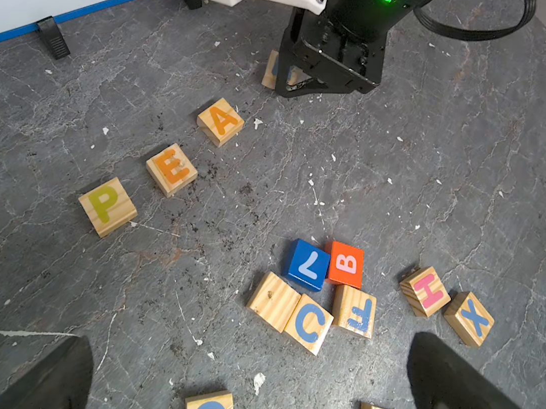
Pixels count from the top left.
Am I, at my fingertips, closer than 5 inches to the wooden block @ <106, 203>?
No.

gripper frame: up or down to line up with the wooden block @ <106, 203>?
Down.

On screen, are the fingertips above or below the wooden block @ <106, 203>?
Below.

